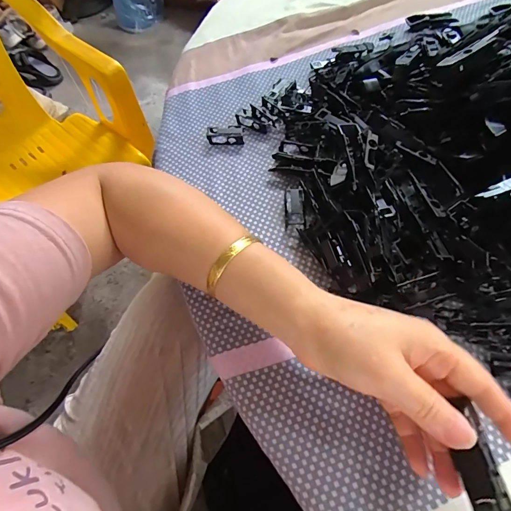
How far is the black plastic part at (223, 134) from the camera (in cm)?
39.0
